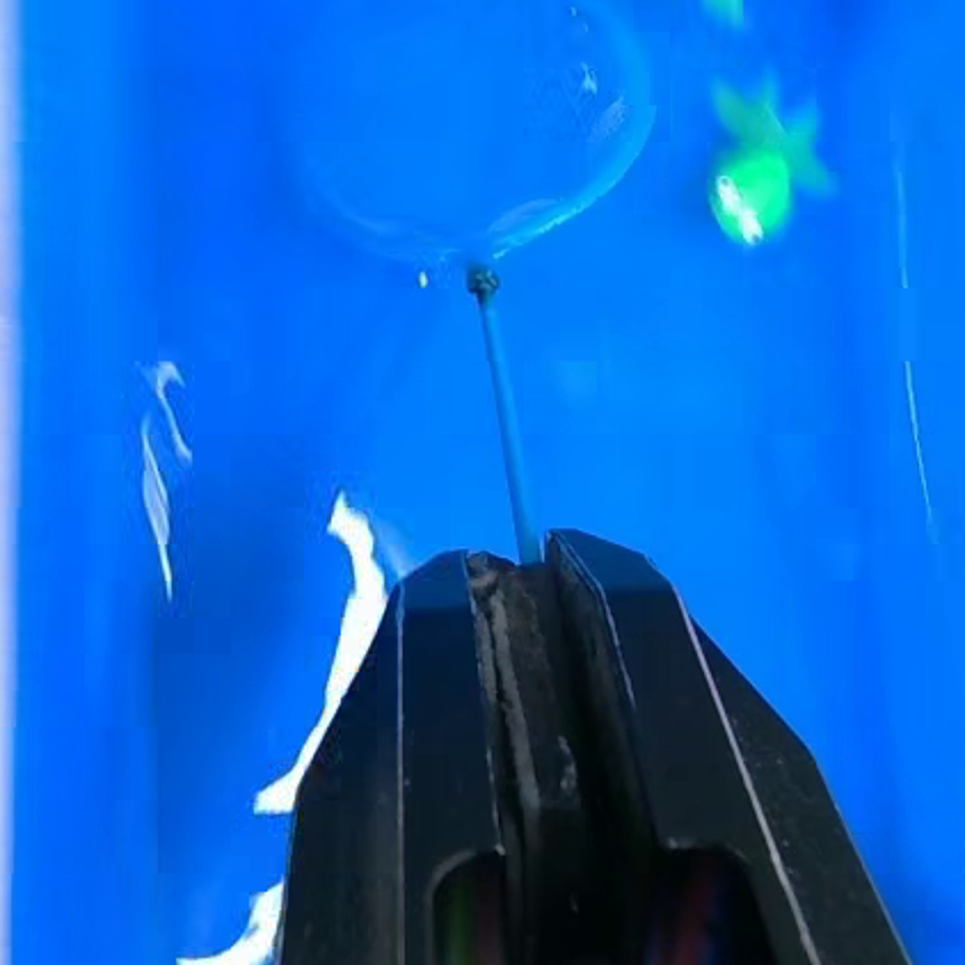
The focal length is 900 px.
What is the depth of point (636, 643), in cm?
6.7
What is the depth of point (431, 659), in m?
0.07
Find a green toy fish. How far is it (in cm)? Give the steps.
Pixel: (774, 161)
Opposite edges: (759, 94), (777, 232)
Size in the image = √((777 - 759)² + (232 - 94)²) = 139 px
Physical size ≈ 2.9 cm
Distance from the camera = focal length × physical size / size in the image = 900 × 2.9 / 139 = 18.8 cm
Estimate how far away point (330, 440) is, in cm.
15.3
